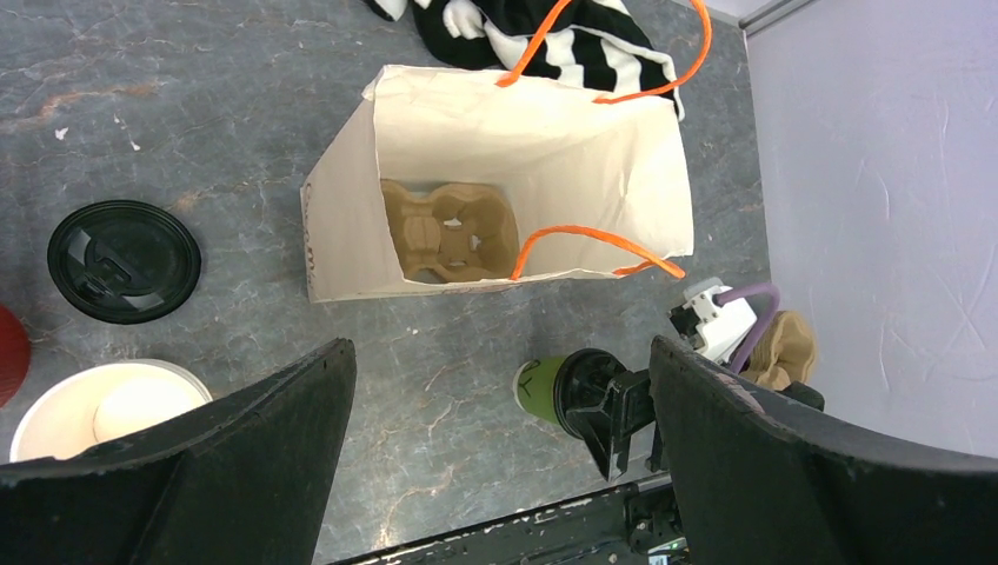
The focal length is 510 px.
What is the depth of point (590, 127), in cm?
38.6
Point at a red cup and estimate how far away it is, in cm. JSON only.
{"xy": [15, 346], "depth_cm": 35.5}
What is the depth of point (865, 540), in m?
0.060
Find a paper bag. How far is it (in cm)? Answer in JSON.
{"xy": [584, 159], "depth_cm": 43.1}
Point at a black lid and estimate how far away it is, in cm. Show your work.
Location: (122, 247)
Endpoints: (124, 200), (124, 323)
Size in pixels = 323 - 200 = 123 px
Actual size ≈ 9.4 cm
Distance from the camera = focal length * actual size / size in pixels = 510 * 9.4 / 123 = 39.0 cm
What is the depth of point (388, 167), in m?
0.441
